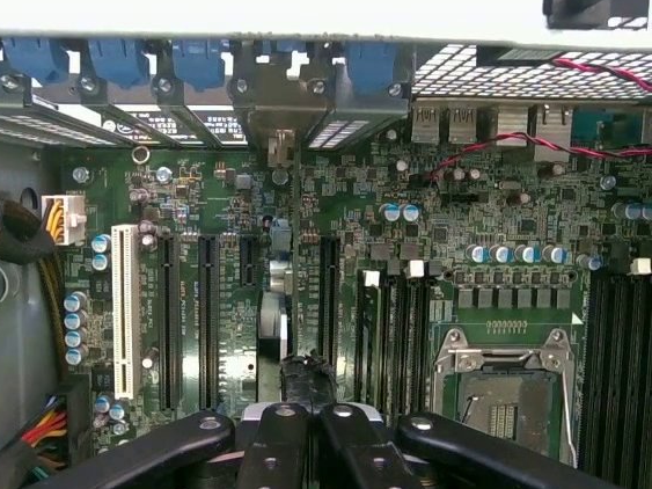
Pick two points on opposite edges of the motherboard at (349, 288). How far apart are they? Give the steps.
Real size ≈ 27.4 cm
Edges: (65, 281), (589, 295)
Size in the image = sqrt((589 - 65)^2 + (295 - 281)^2) = 524 px
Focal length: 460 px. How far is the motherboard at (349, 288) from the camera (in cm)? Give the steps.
Distance from the camera = focal length * real size / size in the image = 460 * 27.4 / 524 = 24.1 cm
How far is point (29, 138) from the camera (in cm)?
18.9
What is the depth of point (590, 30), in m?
0.083
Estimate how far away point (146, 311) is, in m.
0.233
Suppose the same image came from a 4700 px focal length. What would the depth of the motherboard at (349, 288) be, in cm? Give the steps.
Distance from the camera = focal length * real size / size in the image = 4700 * 27.4 / 524 = 245.8 cm
